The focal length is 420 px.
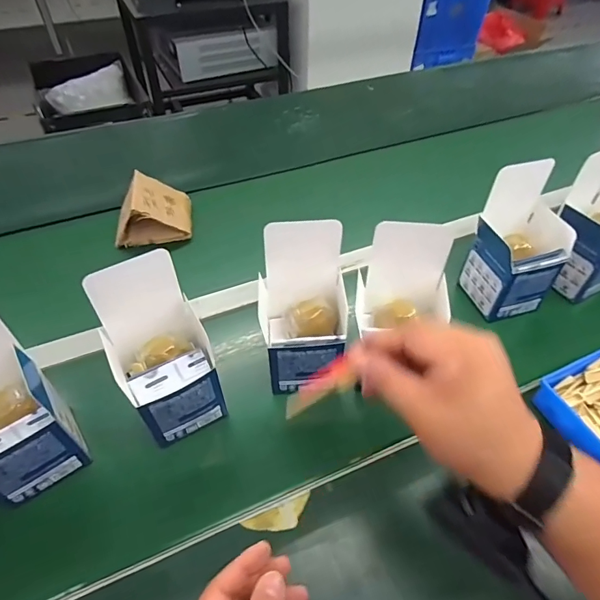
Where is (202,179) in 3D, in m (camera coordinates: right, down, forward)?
(-0.239, -0.296, 1.042)

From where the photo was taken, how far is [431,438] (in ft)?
0.908

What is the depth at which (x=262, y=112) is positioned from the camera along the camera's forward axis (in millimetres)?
984

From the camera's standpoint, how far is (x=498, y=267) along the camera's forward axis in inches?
20.74

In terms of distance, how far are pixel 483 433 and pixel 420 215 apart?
1.054m

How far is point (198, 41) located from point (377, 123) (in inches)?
48.93

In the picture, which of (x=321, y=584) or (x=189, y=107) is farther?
(x=189, y=107)

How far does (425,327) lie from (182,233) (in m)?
0.493

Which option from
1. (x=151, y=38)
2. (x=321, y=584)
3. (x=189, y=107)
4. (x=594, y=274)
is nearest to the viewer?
(x=321, y=584)

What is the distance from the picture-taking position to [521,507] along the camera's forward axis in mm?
257

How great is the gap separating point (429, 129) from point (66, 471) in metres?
1.117

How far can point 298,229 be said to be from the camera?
16.89 inches

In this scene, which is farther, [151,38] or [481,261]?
[151,38]

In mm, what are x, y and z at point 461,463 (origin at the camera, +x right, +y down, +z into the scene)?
(103, 104, 270)

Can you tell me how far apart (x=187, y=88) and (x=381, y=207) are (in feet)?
4.575

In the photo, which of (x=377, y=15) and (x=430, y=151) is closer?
(x=430, y=151)

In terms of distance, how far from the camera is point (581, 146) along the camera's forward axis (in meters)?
1.097

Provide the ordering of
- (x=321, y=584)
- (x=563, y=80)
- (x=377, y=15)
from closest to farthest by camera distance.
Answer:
(x=321, y=584)
(x=563, y=80)
(x=377, y=15)

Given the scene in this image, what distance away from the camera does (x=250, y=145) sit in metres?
1.022

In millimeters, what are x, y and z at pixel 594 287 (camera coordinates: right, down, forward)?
(402, -17, 580)

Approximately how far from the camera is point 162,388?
42.3cm

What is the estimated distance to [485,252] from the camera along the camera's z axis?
21.37 inches

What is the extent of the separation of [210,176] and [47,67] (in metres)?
1.556
